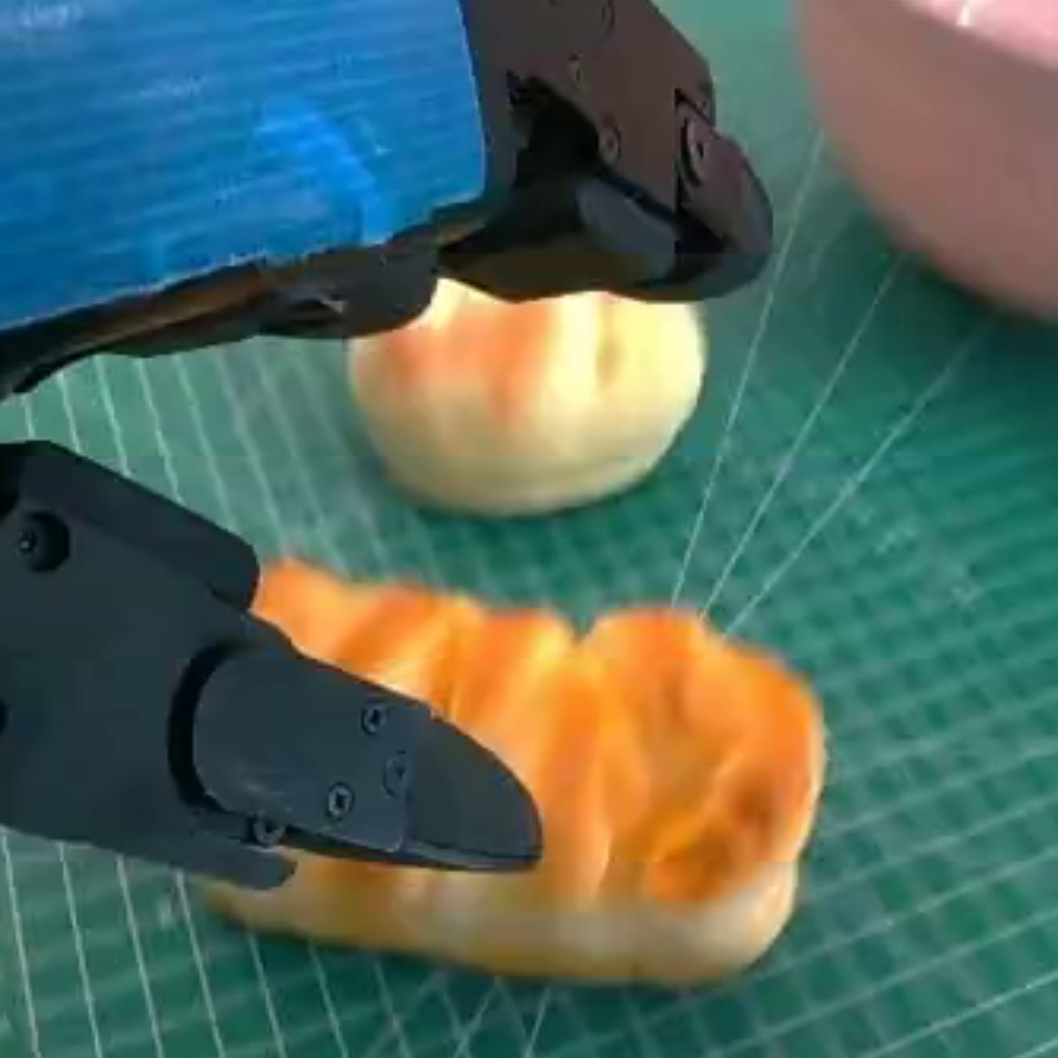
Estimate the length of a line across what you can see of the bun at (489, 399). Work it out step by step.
Real span: about 7.5 cm
Opposite edges: (349, 386), (689, 419)
Span in the image = sqrt((689 - 349)^2 + (419 - 386)^2) = 342 px
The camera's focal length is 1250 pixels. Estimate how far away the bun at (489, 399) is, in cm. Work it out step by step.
Depth = focal length * real span / span in the image = 1250 * 7.5 / 342 = 27.4 cm
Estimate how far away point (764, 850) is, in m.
0.19
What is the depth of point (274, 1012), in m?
0.21
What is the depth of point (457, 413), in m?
0.26
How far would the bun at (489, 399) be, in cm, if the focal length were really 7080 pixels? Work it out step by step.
Depth = focal length * real span / span in the image = 7080 * 7.5 / 342 = 155.3 cm
